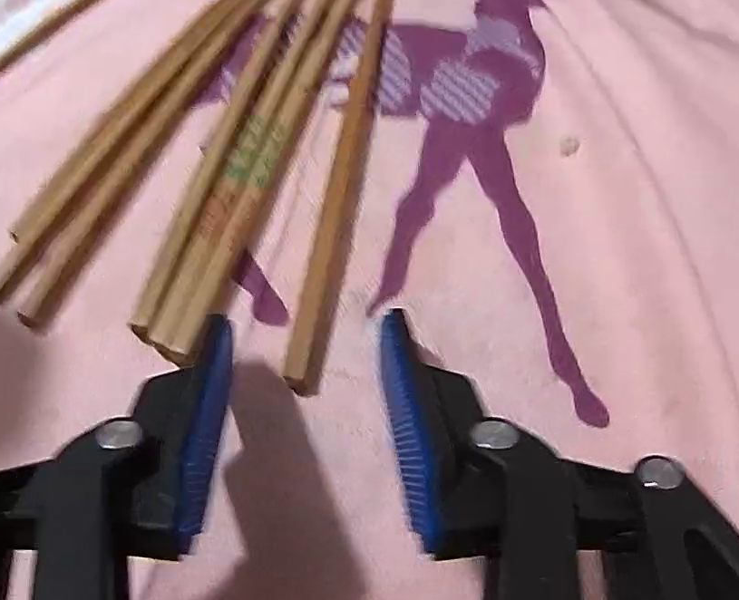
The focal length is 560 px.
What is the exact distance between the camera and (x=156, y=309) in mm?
136

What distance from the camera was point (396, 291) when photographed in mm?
144

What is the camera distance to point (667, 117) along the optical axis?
17.2cm

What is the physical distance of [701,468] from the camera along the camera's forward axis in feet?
0.388

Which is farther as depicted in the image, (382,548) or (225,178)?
(225,178)

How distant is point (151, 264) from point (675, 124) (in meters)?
0.178

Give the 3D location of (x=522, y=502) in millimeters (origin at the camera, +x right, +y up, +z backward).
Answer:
(21, -29, -73)

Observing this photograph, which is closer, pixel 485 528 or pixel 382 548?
pixel 485 528

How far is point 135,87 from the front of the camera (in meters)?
0.179

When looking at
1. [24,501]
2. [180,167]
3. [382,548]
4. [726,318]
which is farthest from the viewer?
[180,167]

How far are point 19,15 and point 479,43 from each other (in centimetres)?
22.0

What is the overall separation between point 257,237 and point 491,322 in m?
0.067

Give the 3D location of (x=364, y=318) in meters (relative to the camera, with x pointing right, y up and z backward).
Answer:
(-0.001, -0.005, -0.140)

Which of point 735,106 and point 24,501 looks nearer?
point 24,501

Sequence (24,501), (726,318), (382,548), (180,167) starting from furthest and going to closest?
(180,167), (726,318), (382,548), (24,501)

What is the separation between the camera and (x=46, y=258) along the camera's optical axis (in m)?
0.145

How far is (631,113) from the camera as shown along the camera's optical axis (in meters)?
0.172

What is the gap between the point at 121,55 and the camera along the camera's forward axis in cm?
19.0

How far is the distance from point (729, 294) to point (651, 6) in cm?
15.0

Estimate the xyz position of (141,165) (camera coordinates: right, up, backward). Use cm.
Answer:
(-7.2, 4.1, -16.3)

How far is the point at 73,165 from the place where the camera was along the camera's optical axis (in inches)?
6.36

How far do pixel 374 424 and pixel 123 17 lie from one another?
0.199 meters

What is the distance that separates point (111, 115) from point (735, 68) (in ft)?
0.836
